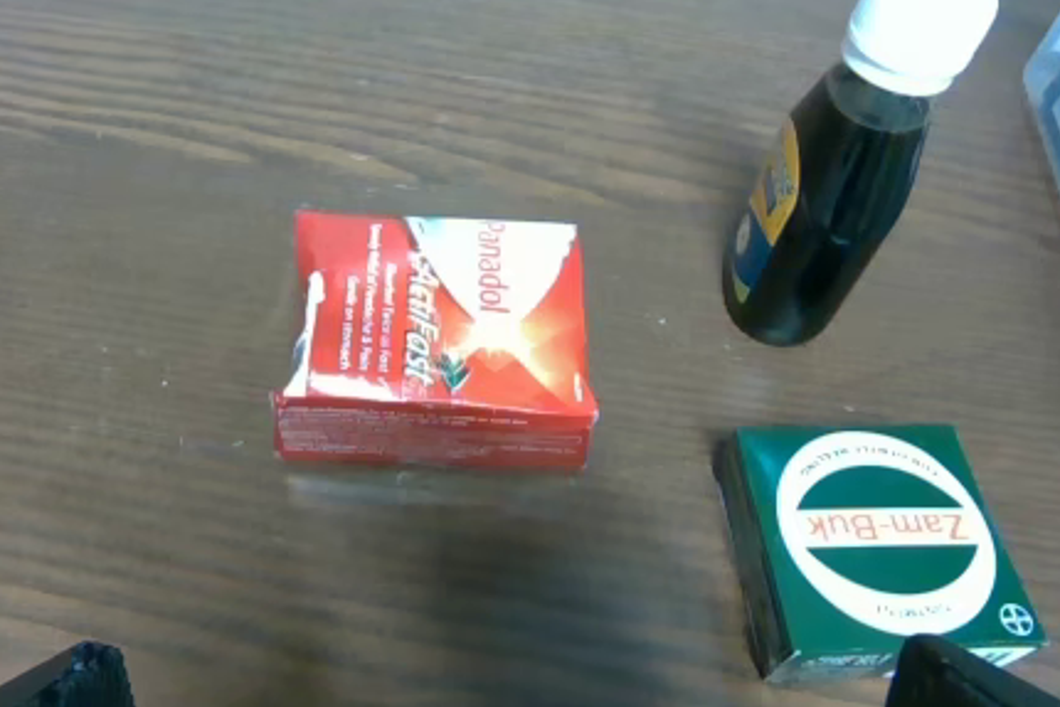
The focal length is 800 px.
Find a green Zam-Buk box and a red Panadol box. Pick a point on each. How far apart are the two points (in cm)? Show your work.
Green Zam-Buk box: at (881, 553), depth ~ 19.8 cm
Red Panadol box: at (435, 343), depth ~ 21.4 cm
Offset in the image plane ~ 12.4 cm
Depth offset = 21.4 - 19.8 = 1.6 cm
Total distance = sqrt(offset in the image plane**2 + depth offset**2) = sqrt(12.4**2 + 1.6**2) = 12.5 cm
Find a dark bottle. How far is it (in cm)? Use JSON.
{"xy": [829, 200], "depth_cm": 22.1}
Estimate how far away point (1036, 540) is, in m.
0.233
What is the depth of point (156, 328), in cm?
25.0
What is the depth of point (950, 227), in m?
0.309
